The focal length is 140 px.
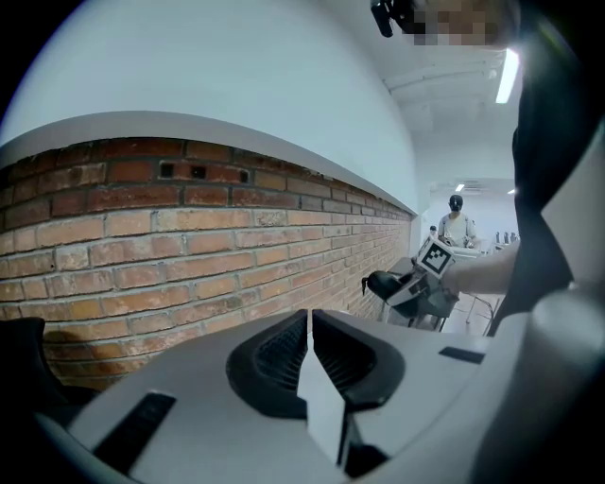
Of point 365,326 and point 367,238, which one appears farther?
point 367,238

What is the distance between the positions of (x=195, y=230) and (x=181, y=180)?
0.124m

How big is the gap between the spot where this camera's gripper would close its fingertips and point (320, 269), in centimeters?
51.0

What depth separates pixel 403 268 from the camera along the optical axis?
1.385 meters

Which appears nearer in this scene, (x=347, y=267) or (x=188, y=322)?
(x=188, y=322)

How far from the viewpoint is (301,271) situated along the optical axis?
0.533 meters

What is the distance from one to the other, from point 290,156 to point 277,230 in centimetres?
22.4

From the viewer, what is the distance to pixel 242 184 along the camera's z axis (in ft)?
1.180

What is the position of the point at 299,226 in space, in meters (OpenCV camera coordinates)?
(-0.016, -0.056, 0.510)

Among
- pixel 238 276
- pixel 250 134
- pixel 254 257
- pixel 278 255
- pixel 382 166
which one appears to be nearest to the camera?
pixel 250 134

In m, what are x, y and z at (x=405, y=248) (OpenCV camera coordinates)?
(1.646, 0.103, 2.039)

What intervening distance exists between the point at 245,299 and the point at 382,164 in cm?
90.7

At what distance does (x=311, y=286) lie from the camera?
58.0 centimetres

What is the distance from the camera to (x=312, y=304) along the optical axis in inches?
23.40

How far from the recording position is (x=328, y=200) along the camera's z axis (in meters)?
0.608

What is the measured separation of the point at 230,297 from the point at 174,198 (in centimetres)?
28.8

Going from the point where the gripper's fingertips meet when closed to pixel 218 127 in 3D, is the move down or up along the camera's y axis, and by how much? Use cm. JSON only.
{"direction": "up", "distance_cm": 26.8}

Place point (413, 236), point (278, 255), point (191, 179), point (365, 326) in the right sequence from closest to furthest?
point (365, 326), point (191, 179), point (278, 255), point (413, 236)

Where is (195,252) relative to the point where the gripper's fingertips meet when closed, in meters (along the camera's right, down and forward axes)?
(-0.269, -0.027, 0.185)

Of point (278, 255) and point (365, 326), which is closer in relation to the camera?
point (365, 326)

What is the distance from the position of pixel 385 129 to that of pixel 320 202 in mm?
794

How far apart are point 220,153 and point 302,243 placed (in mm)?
388

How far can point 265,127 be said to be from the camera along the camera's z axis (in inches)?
9.42

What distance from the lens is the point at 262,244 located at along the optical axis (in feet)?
1.373

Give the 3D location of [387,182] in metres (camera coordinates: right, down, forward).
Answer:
(0.499, -0.354, 0.750)

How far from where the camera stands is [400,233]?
1.676 meters

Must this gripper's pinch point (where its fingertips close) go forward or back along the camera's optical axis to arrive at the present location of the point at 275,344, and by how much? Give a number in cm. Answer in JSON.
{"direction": "back", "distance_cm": 3.9}
